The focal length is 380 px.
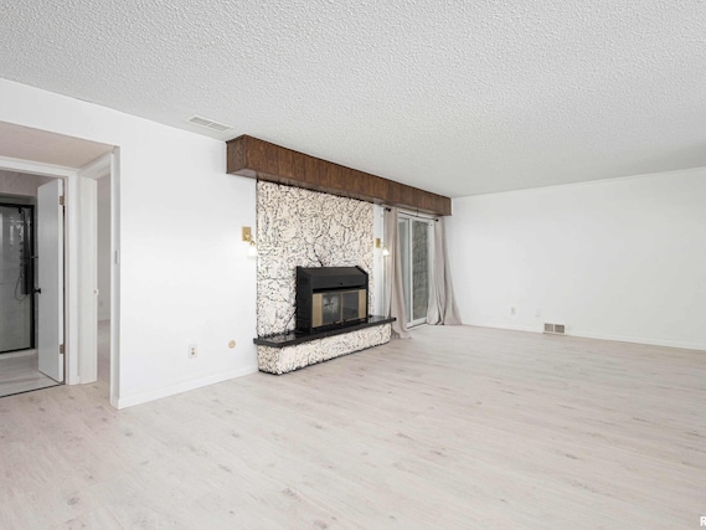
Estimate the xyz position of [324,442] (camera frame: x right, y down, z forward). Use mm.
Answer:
(-195, 1195, 2582)

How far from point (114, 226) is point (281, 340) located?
1.93 meters

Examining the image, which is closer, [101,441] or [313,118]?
[101,441]

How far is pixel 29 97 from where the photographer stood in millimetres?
2683

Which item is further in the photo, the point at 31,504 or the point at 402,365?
the point at 402,365

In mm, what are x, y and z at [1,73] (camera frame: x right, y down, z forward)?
(-2332, -1269, 2489)

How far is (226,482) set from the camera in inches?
83.0

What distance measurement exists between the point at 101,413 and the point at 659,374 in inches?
214

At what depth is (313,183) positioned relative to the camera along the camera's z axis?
454 cm

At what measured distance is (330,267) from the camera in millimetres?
5209

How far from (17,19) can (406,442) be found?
3275 mm

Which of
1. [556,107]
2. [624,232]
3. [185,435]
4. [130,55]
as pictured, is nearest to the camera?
[130,55]

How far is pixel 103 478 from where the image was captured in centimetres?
213

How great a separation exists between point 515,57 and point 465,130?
4.38 ft

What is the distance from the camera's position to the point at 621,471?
7.36ft

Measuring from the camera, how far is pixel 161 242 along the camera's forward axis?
348 centimetres

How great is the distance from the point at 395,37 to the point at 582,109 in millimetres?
1999

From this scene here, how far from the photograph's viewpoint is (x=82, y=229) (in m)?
3.93

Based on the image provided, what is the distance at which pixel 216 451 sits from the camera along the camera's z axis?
2453mm

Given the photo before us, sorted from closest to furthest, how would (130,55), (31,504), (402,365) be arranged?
(31,504)
(130,55)
(402,365)

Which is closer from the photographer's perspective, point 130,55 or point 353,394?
point 130,55

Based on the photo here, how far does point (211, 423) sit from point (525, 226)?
5945 mm

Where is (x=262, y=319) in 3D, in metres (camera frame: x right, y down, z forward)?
(-1.04, 0.62, 4.36)
